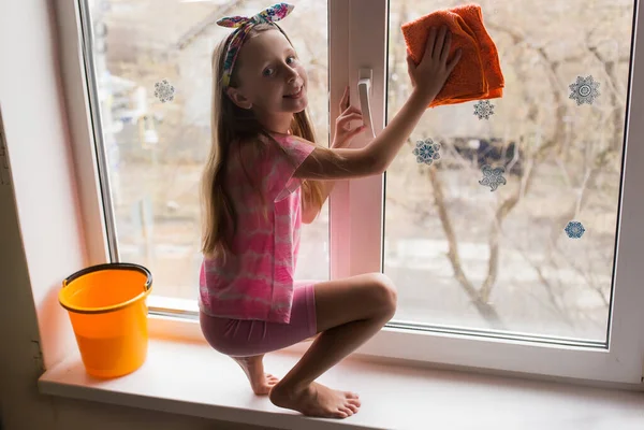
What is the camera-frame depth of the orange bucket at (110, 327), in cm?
126.9
